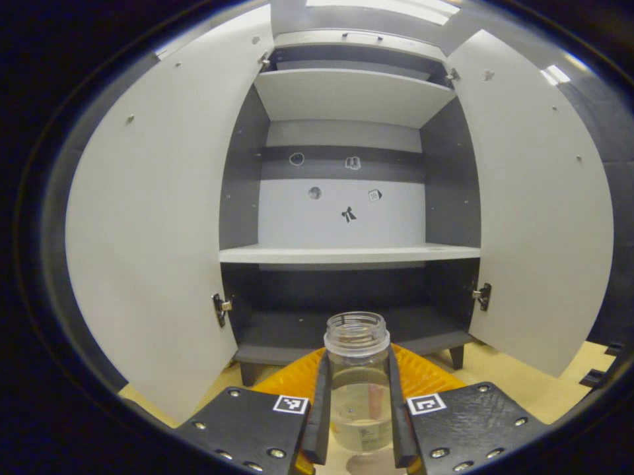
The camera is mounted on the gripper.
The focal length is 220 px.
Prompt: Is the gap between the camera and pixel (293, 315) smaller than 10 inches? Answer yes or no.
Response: No

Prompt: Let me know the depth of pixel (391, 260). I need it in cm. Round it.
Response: 31

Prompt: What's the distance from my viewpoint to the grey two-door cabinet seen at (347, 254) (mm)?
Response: 315

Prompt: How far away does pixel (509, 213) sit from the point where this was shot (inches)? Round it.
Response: 9

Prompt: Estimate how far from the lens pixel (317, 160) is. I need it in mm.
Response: 588

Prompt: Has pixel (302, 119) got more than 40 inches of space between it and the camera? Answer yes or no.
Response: No

